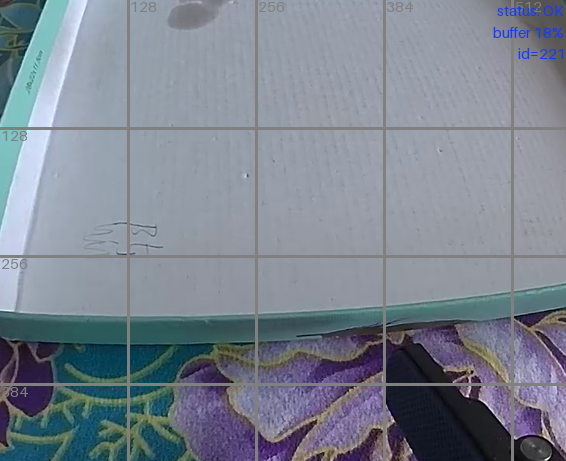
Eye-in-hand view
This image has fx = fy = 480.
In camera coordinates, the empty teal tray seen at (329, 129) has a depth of 0.189 metres.
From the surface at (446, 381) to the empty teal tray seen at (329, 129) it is 0.120 metres.
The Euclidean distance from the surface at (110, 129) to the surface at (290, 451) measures 0.142 metres.
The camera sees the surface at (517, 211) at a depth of 0.173 metres.
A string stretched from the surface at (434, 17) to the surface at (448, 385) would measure 0.205 metres.
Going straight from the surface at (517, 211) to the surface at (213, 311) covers 0.121 metres.
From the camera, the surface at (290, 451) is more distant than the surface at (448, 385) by 0.038 metres.
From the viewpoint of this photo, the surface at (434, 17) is 0.232 metres away.
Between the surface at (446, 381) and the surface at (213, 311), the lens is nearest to the surface at (446, 381).
